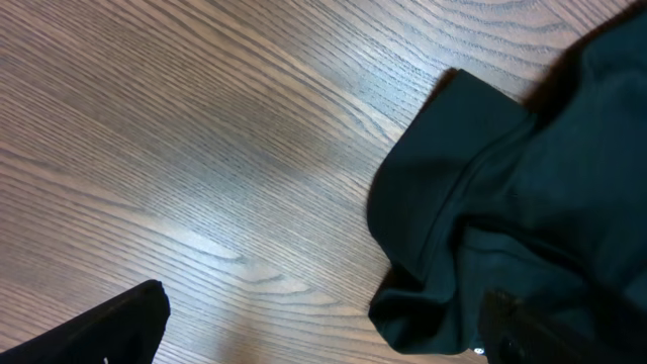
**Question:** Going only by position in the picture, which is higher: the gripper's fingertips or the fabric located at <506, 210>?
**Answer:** In the picture, the fabric located at <506, 210> appears higher than the gripper's fingertips.

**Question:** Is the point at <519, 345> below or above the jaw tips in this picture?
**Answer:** The point at <519, 345> appears below the jaw tips in the picture.

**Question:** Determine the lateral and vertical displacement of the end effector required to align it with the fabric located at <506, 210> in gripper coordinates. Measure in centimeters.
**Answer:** Move 15.8 cm to the right and 7.5 cm down.

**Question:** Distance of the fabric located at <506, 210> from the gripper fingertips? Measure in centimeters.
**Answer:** It's 24.7 cm.

